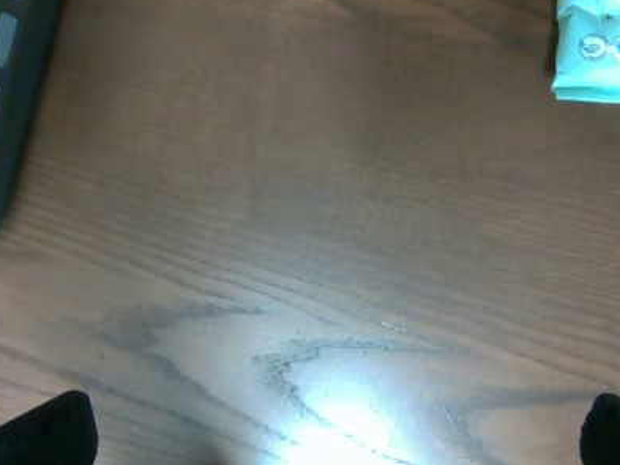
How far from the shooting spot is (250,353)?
314mm

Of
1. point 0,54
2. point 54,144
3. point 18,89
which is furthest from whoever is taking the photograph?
point 54,144

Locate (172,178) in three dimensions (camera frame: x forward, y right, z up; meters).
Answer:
(0.314, -0.082, 0.032)

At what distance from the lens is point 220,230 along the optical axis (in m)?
0.31

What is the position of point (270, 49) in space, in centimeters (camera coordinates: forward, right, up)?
(30.6, -2.3, 10.8)

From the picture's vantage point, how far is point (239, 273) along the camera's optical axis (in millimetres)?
312

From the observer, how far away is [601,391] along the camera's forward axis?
0.970ft

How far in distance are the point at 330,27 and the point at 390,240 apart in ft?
0.43

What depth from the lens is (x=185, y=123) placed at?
312 millimetres

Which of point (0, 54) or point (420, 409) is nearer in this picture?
point (0, 54)

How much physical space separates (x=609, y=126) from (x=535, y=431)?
18.6 centimetres

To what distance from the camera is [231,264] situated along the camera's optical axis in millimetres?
313

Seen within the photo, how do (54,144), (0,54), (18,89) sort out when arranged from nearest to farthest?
(0,54) < (18,89) < (54,144)

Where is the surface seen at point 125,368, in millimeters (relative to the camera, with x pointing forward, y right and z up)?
(321, -114, -84)

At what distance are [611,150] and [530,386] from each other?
0.15m

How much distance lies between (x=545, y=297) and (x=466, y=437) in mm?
97

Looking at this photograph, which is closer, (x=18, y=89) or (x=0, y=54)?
(x=0, y=54)

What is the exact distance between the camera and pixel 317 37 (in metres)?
0.30

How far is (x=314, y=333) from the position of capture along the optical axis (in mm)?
310

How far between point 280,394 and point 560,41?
0.26 meters

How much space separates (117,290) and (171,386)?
0.223 ft

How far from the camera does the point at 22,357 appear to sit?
0.33 meters

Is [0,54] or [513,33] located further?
[513,33]
